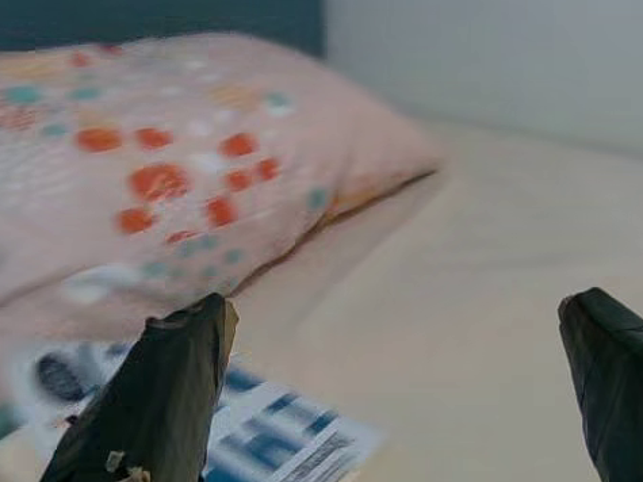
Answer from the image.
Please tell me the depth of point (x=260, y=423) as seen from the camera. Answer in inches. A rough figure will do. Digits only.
13
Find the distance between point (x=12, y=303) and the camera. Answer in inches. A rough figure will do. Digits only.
14
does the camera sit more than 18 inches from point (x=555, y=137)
yes
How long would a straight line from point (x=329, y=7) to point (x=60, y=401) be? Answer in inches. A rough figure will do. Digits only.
35
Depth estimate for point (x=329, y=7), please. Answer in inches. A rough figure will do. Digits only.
40
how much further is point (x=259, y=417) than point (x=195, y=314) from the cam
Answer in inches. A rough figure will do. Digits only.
9
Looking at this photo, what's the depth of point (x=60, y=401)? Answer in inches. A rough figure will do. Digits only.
13
